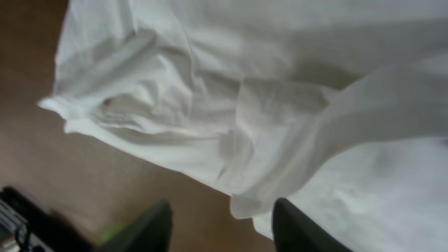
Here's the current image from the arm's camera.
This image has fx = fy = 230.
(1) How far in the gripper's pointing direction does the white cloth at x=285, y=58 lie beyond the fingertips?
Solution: about 0.079 meters
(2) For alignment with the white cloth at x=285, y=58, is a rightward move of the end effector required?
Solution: yep
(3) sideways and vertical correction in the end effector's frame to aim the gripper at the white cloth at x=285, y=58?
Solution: right: 0.040 meters, up: 0.050 meters
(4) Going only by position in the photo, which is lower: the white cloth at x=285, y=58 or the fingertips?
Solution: the fingertips
